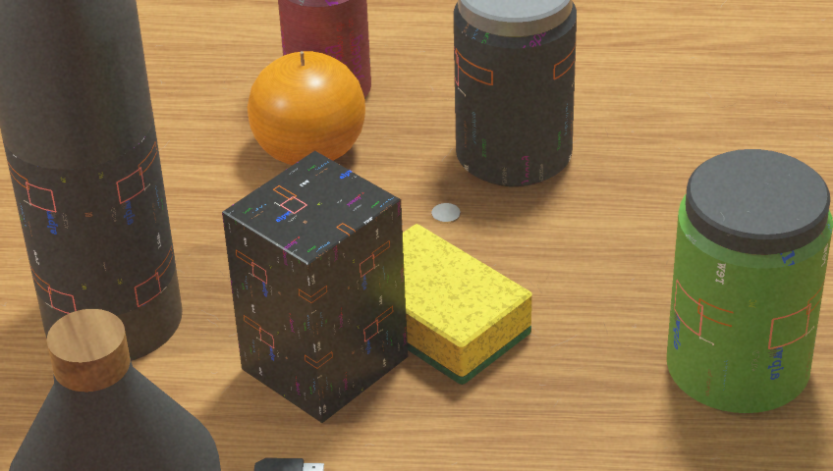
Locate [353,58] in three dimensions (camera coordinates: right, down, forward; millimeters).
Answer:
(-45, -125, 1314)

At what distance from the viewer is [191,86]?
1373mm

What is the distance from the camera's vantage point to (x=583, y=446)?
1087 millimetres

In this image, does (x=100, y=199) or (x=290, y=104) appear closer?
(x=100, y=199)

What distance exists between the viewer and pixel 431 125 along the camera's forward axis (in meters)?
1.329

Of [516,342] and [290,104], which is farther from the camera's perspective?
[290,104]

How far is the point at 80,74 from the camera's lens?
1.012m

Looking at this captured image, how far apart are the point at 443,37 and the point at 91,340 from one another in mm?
737

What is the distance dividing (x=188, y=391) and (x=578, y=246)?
27.6 centimetres

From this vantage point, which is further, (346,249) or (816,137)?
(816,137)

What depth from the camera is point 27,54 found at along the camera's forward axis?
100.1cm

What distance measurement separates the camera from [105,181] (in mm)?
1062

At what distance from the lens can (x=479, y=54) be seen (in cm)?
120.4

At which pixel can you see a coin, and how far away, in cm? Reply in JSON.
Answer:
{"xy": [446, 213], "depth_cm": 125.0}

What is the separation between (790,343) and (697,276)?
0.071m

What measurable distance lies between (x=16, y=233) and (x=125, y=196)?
0.663 feet

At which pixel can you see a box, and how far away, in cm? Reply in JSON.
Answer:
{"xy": [317, 284], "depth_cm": 104.0}

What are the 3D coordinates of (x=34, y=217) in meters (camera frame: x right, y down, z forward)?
(-0.223, -0.011, 1.085)

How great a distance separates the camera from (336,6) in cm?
127.9
